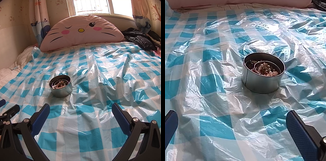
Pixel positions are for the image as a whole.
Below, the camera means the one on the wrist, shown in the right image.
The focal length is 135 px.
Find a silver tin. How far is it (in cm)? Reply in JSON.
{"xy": [262, 78], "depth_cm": 26.9}
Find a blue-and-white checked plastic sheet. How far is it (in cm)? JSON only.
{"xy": [210, 54], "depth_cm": 37.7}
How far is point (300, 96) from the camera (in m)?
0.273
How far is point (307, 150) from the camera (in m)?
0.067
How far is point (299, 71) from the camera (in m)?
0.319
